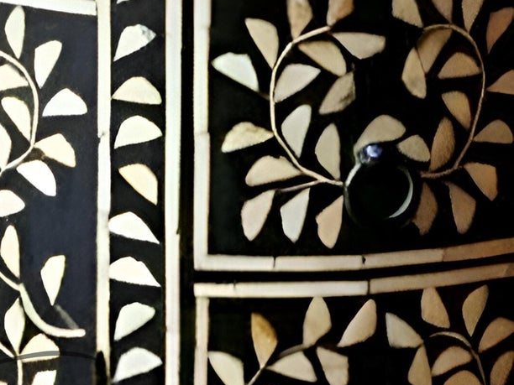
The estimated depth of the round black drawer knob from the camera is 41.8 inches.
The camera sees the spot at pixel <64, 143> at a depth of 43.0 inches.
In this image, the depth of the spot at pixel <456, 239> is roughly 42.5 inches.
